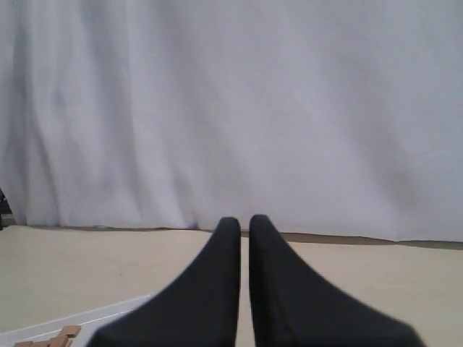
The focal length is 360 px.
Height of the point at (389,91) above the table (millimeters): 282
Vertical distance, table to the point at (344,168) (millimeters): 149
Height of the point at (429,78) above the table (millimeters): 298
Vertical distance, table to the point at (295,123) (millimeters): 236
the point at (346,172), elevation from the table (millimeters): 142
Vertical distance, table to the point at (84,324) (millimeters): 0
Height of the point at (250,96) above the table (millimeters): 289
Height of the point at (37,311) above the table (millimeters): 0
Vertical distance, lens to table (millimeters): 364
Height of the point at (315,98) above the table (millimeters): 278
